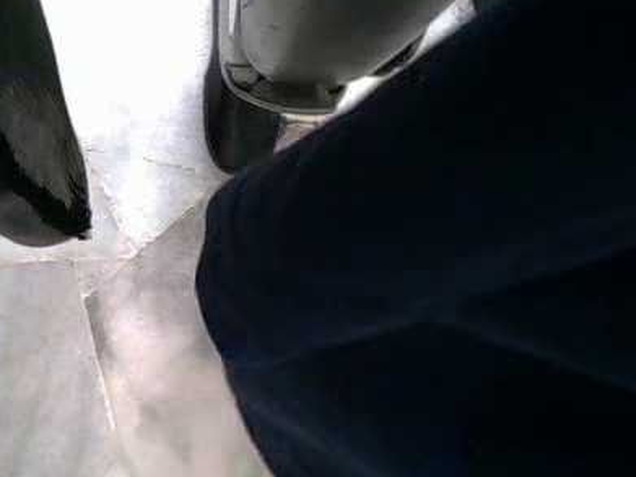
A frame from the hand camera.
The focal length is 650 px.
<question>I'm trying to figure out if the spot at (82, 227) or the spot at (191, 375) is closer to the camera. Which?</question>
<answer>Looks like the spot at (82, 227).</answer>
<question>What distance is there between the spot at (7, 284) and the spot at (191, 375)? Measure in cm.</question>
<answer>About 19 centimeters apart.</answer>
<question>is the spot at (213, 33) closer than 40 centimeters to the camera
Return a boolean.</question>
<answer>False</answer>
<question>How far is the spot at (7, 284) from where the picture was taken? Measure in cm.</question>
<answer>57 centimeters or so.</answer>
<question>Find the depth of the spot at (327, 23). Measure in cm.</question>
<answer>I'd say 20 centimeters.</answer>
<question>whats closer to the camera the spot at (127, 241) or the spot at (405, 13)</question>
<answer>That would be the spot at (405, 13).</answer>
